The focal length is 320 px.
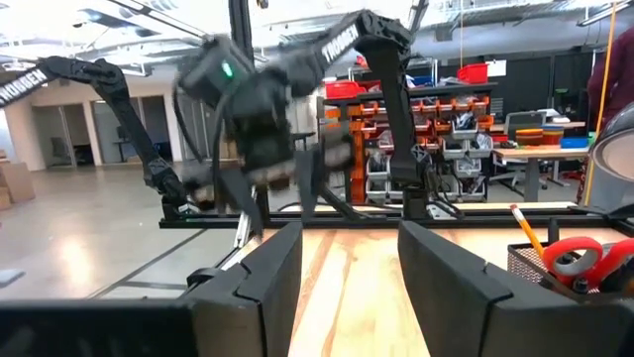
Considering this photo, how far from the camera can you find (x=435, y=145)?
218.1 cm

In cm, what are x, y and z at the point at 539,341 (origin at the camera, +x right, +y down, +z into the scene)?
(3.3, 2.4, 4.7)

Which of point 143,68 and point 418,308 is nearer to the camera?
point 418,308

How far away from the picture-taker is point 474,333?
0.063 meters

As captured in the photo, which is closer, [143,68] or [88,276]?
[88,276]

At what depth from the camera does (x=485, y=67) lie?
2183 millimetres

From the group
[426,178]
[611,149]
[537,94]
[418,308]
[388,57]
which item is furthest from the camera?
[537,94]

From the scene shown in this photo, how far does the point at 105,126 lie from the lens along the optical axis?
5.554m

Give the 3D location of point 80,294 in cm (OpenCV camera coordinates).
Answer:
(-167.3, 80.6, 222.0)

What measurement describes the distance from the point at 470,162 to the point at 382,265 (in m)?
1.851

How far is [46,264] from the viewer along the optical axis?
2767mm

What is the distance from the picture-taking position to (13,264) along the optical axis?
9.214ft

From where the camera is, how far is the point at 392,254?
0.577 metres

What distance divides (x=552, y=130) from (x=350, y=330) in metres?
2.655

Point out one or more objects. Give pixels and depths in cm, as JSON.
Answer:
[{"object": "organizer", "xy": [525, 263], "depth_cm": 31.4}]

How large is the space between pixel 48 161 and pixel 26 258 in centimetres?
341.5

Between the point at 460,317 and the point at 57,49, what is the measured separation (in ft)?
22.075

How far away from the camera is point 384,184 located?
232.6 cm
